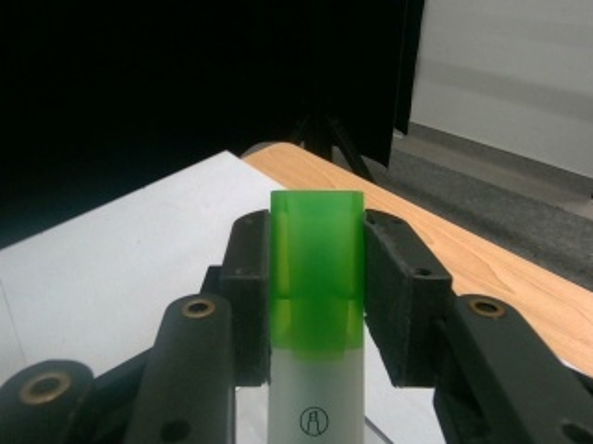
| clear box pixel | no clear box in view |
| camera range to the green cap near (315, 269) | 0.3 ft |
